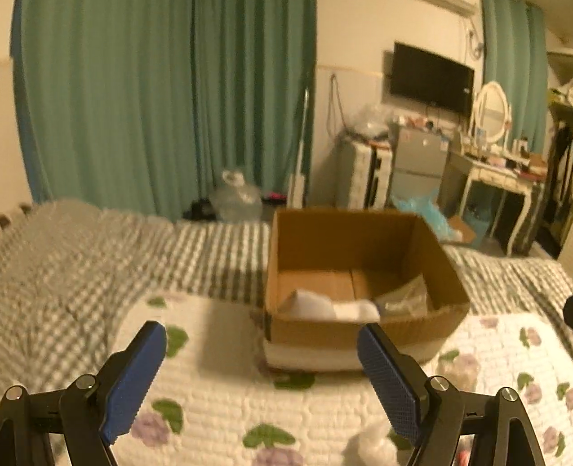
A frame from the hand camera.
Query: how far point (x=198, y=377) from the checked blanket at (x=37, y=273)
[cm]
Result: About 38.1 centimetres.
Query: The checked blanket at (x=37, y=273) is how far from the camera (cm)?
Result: About 35.3 centimetres.
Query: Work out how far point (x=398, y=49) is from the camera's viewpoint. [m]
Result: About 1.587 metres.
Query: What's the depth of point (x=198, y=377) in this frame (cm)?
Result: About 27.0 centimetres.
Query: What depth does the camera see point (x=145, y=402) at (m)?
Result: About 0.238 metres.
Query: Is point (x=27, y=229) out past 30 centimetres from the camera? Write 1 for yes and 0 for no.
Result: 1
